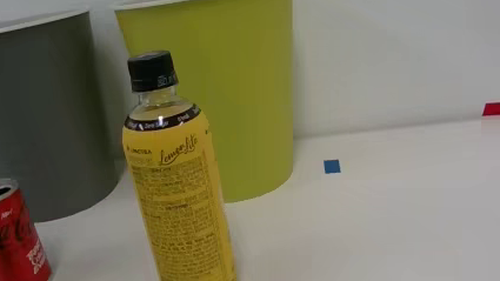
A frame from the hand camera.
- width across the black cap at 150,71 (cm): 3
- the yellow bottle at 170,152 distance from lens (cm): 31
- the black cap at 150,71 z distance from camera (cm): 30
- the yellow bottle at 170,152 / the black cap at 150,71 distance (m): 0.05
